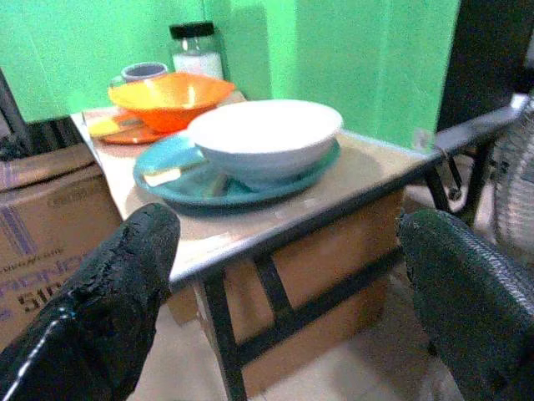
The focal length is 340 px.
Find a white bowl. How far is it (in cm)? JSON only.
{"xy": [264, 142], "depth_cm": 39.6}
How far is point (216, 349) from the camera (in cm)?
41.6
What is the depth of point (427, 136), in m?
0.39
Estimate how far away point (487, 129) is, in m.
0.46
